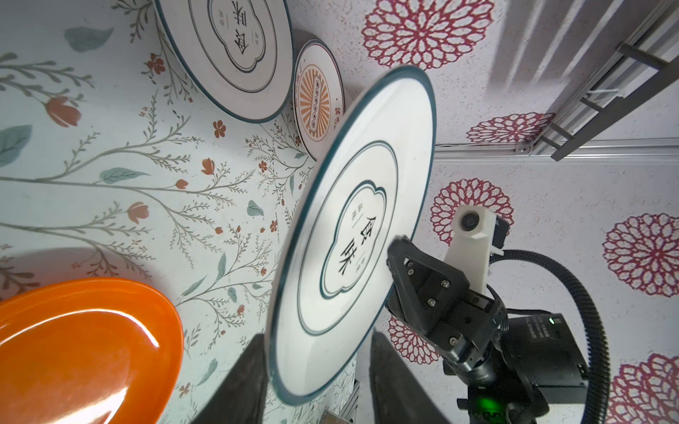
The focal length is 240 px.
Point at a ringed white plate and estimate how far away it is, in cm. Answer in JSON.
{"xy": [359, 208], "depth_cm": 13.4}
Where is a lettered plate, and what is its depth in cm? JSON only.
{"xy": [317, 89], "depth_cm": 39.9}
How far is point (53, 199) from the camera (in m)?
0.150
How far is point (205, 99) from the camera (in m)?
0.235
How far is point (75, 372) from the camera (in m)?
0.162
